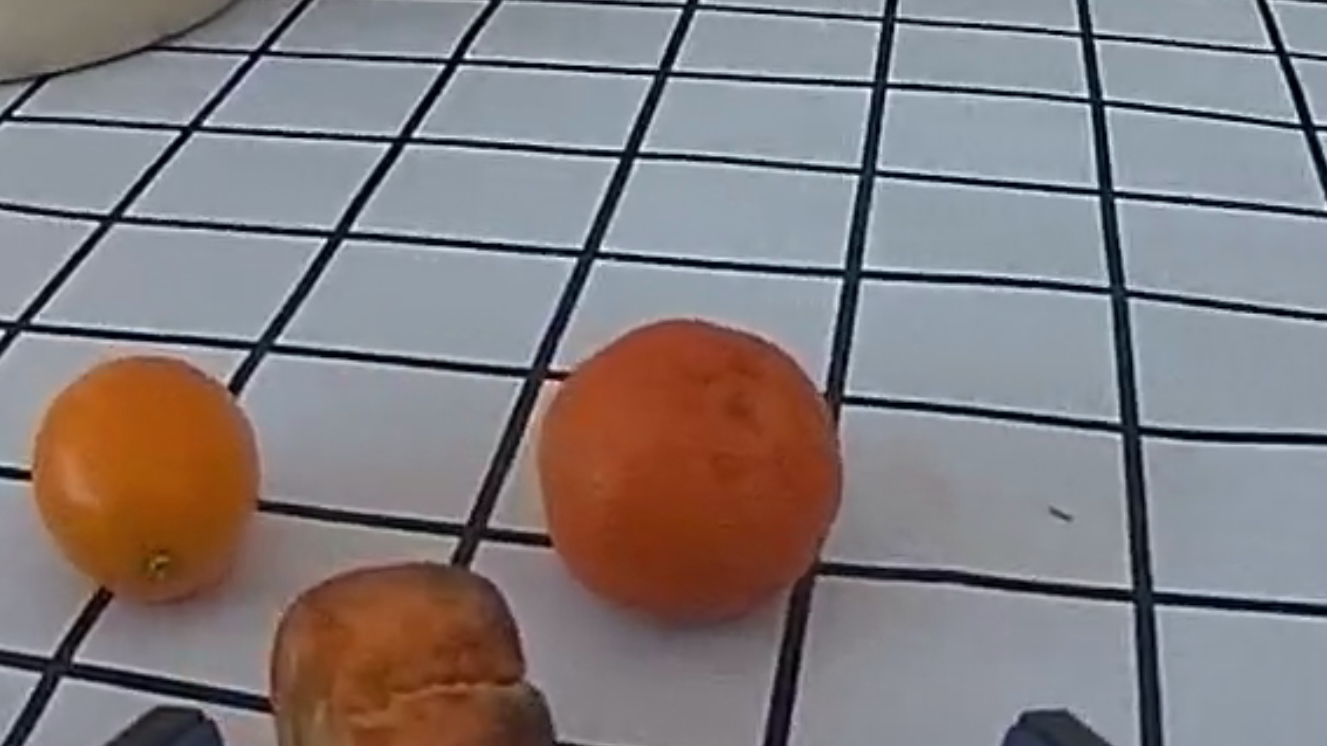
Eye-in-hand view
In camera coordinates, the deeper orange mandarin at pixel (689, 468) has a depth of 9 inches.
Ranking the shrivelled brown-orange fruit at pixel (410, 733) and the yellow-orange fruit at pixel (143, 480) by depth, the farther comes out as the yellow-orange fruit.
